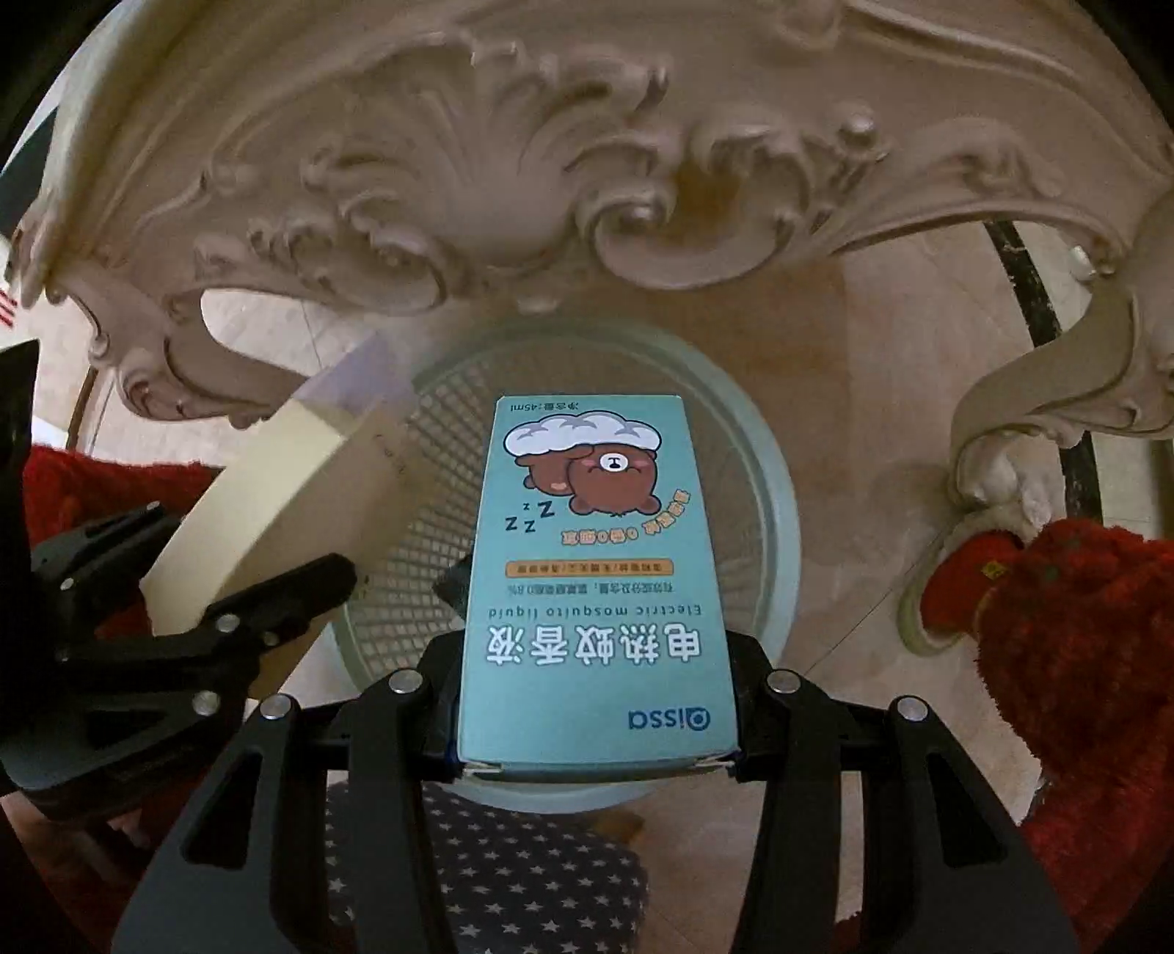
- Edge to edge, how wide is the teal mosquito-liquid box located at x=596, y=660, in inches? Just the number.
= 1.8
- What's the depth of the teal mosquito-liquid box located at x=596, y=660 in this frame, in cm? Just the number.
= 7.1
